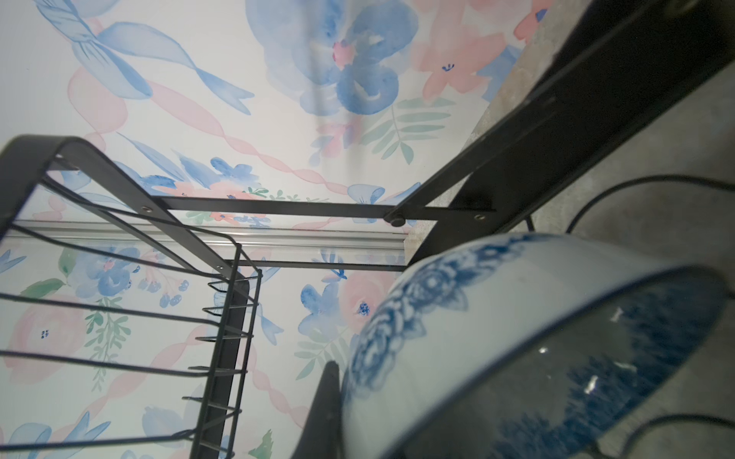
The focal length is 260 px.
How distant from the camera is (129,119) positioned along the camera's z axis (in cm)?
30.7

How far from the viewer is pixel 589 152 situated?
10.3 cm

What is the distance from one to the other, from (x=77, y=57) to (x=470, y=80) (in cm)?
36.8

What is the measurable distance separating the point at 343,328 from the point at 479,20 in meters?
0.49

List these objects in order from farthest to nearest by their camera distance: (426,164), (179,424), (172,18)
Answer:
1. (179,424)
2. (426,164)
3. (172,18)

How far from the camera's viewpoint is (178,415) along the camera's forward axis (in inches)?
18.24

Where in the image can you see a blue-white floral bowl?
(497,325)

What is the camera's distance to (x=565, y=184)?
0.391 ft

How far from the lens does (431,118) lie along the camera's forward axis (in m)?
0.28

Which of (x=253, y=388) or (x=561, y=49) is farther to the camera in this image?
(x=253, y=388)

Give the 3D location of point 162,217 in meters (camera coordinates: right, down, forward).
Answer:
(-0.102, -0.007, 0.142)

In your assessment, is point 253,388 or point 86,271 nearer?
point 253,388

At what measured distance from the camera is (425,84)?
245 millimetres

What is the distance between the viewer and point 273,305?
545 mm

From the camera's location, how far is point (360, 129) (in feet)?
0.99

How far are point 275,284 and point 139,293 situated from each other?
28.1 cm

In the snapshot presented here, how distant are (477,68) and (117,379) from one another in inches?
28.34

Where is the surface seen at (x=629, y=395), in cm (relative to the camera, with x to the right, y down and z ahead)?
(10.5, 5.7, 9.5)
